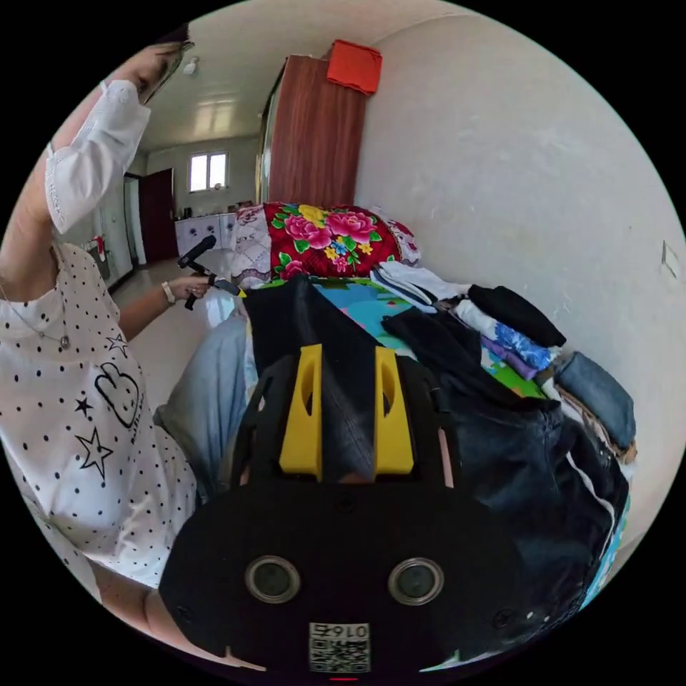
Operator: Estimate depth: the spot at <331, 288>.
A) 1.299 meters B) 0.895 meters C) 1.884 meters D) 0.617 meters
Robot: B)
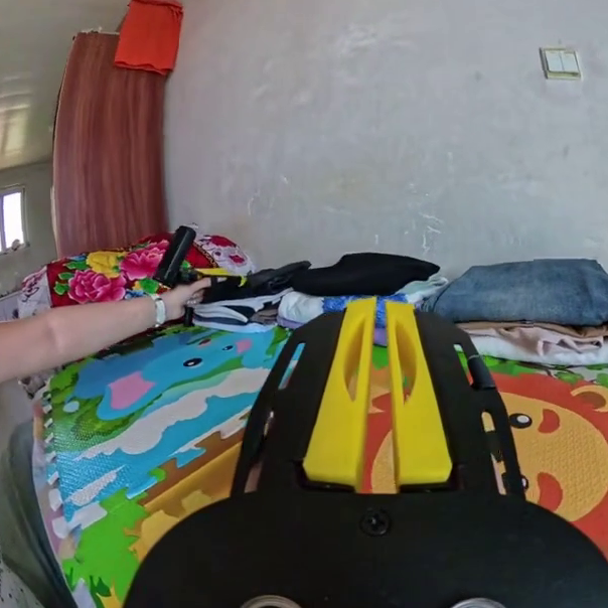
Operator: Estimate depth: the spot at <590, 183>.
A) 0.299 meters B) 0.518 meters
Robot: B)
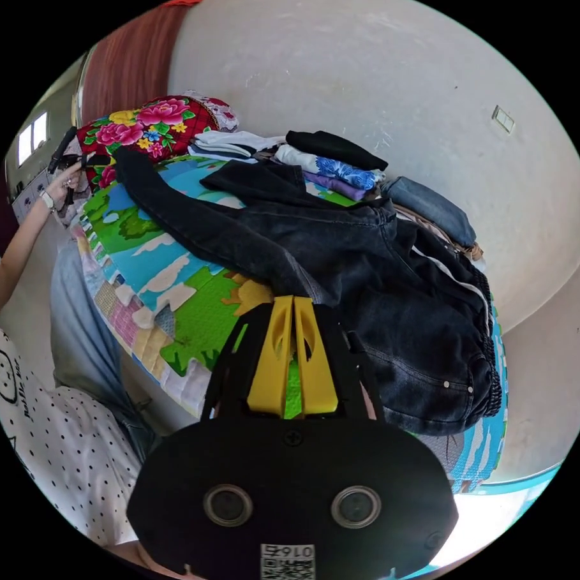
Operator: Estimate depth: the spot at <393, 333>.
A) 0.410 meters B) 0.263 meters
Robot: B)
